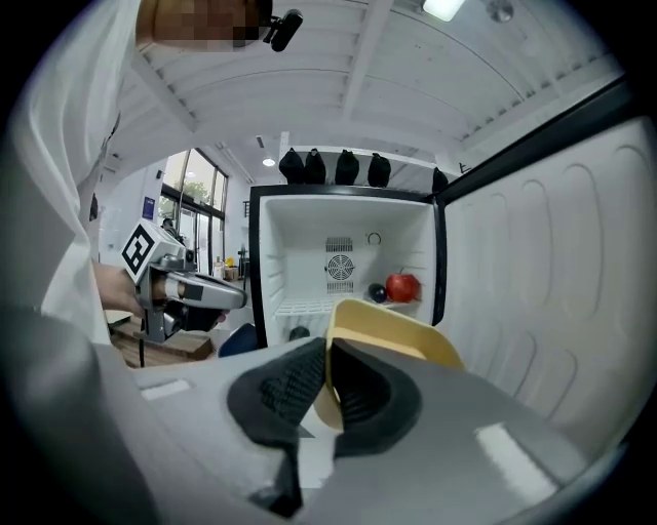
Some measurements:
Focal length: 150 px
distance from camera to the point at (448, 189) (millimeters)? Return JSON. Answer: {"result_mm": 247}
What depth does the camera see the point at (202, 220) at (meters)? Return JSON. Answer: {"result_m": 4.096}
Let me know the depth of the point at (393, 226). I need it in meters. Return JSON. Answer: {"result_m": 0.462}
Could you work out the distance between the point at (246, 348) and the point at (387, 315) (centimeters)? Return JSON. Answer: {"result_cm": 65.1}
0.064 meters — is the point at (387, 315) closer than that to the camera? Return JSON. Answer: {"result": false}
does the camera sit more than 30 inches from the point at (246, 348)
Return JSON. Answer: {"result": false}
